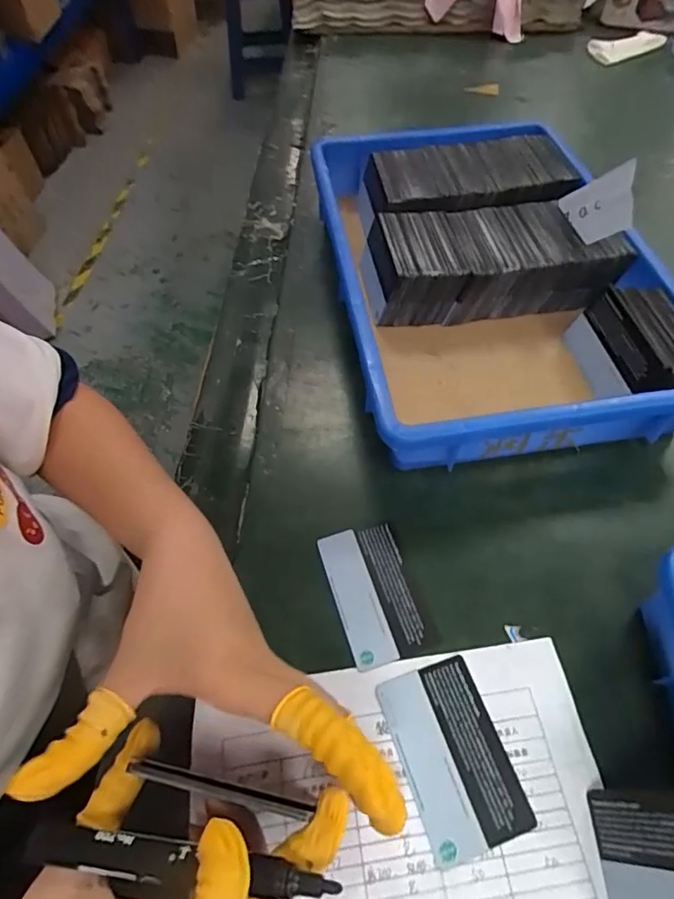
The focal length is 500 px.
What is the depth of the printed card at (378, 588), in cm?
31.1
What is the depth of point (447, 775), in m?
0.262
